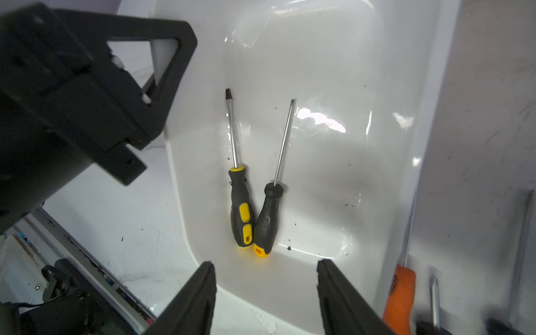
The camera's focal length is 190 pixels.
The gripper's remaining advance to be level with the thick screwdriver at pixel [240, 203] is 0.093 m.
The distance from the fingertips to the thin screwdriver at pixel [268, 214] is 0.091 m.
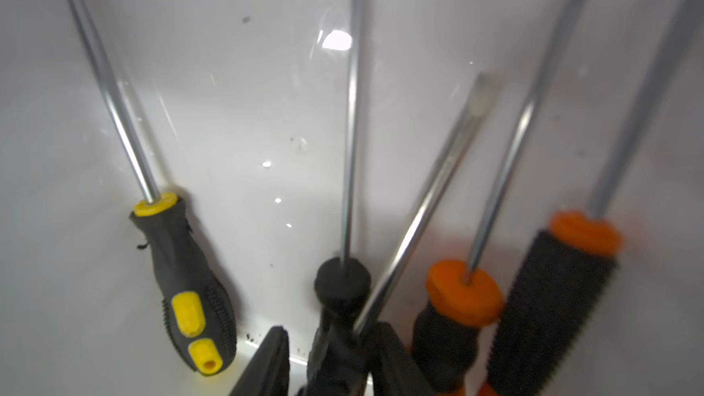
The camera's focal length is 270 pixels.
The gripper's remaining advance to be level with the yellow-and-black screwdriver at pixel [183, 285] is 0.014 m.
